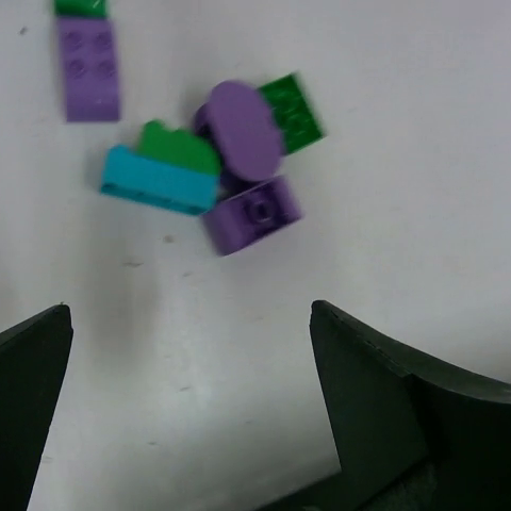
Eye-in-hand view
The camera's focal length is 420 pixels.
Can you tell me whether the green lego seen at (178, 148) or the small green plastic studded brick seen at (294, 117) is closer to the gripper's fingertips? the green lego
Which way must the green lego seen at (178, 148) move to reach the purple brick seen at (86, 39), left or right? left
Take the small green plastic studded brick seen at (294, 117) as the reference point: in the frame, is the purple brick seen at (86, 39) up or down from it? up
